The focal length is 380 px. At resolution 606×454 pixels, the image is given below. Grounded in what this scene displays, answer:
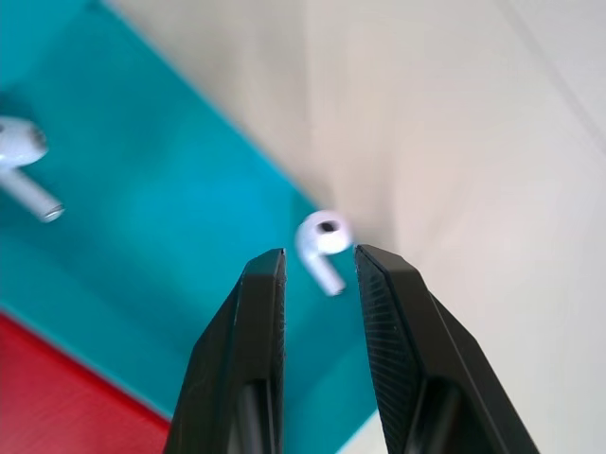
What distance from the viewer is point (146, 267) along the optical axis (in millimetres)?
133

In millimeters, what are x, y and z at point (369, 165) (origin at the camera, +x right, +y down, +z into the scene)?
(31, -26, 158)

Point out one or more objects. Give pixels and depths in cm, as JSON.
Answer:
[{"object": "earbud", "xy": [324, 246], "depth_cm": 13.8}]

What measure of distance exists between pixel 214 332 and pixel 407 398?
0.115 feet

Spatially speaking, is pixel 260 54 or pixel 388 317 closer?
pixel 388 317

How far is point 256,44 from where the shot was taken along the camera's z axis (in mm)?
138

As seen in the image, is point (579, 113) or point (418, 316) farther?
point (579, 113)

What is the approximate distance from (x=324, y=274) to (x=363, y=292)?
0.051m

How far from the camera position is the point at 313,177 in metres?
0.152

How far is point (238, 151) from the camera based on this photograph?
0.457 feet

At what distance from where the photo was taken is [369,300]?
84 millimetres

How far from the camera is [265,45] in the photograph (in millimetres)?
140

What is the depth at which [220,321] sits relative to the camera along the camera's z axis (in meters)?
0.069

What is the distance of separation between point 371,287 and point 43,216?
112mm

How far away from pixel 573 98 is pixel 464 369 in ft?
0.579

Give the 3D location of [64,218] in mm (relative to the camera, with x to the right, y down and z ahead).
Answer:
(-80, -3, 128)

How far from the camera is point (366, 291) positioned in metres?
0.088

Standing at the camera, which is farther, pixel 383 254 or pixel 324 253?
pixel 324 253
